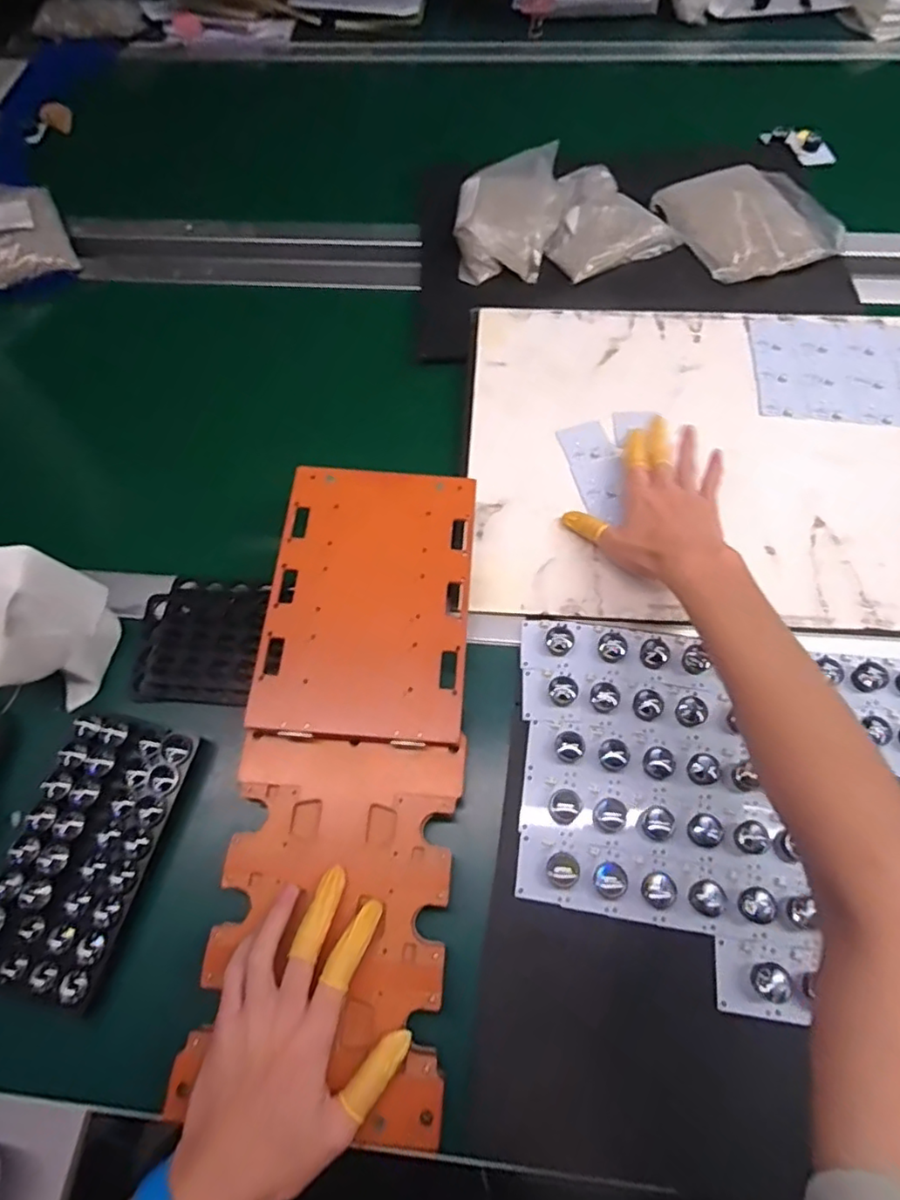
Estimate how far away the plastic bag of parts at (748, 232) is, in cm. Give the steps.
Edge pixels: (651, 200), (843, 242)
Real size ≈ 23.1 cm
Size in pixels = √((843 - 651)² + (242 - 200)²) = 197 px
Focal length ≈ 610 px
Depth = focal length · real size / size in pixels = 610 · 23.1 / 197 = 71.5 cm
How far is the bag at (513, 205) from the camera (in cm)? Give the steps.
Edge pixels: (529, 149), (529, 284)
Real size ≈ 16.1 cm
Size in pixels = 284 - 149 = 135 px
Depth = focal length · real size / size in pixels = 610 · 16.1 / 135 = 72.7 cm
